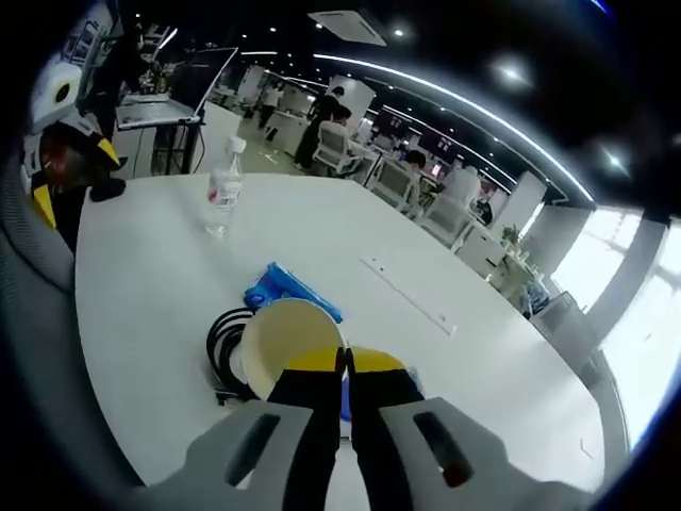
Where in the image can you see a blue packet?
(293, 293)

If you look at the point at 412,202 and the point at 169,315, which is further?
the point at 412,202

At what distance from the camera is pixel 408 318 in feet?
1.418

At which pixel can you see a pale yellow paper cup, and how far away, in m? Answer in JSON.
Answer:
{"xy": [288, 341], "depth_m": 0.137}

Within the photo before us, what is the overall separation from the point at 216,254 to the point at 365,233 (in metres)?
0.448

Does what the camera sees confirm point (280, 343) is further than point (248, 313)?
No

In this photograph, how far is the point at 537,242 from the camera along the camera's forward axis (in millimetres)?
3750

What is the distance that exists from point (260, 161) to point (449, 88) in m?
3.558

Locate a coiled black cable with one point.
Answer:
[223, 346]

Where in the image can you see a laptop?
[186,85]

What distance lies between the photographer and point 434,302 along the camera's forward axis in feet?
1.746

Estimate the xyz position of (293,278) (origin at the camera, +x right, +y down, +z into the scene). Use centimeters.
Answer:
(-7.4, 4.0, 32.0)

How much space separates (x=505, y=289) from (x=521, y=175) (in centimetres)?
323.3

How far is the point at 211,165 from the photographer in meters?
1.713

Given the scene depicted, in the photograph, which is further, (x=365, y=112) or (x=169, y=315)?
(x=365, y=112)

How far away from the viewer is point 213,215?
0.346 metres

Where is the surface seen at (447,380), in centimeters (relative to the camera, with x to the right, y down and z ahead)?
(18.7, 23.5, 32.7)

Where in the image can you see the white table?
(149, 277)

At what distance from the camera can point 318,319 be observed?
13.6 cm

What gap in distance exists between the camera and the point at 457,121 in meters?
4.360

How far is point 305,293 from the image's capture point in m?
0.315

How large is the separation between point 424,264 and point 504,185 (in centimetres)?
545.3

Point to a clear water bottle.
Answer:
[222, 197]
